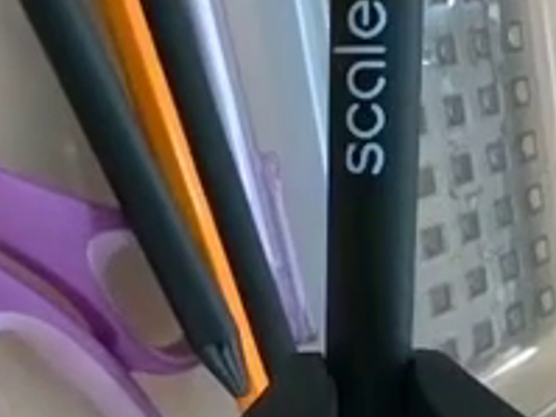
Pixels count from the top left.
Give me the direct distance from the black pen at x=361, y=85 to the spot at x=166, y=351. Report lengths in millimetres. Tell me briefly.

Just about 99 millimetres.

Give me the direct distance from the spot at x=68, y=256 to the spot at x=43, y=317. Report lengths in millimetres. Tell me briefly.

Just about 12 millimetres.

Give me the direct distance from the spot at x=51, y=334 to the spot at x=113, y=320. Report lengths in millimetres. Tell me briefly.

Just about 14 millimetres.

